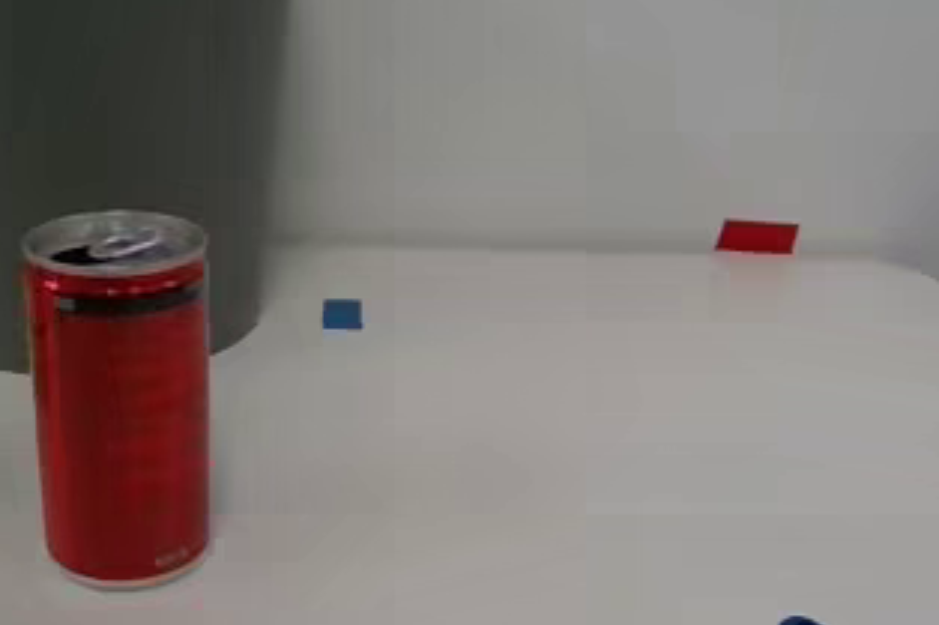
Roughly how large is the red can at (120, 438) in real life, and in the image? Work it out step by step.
Real size ~ 11.2 cm
Edges: (113, 213), (125, 583)
Apparent size = sqrt((125 - 113)**2 + (583 - 213)**2) = 370 px
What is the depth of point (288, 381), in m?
0.50
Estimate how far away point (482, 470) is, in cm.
43.6
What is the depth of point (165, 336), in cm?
33.1
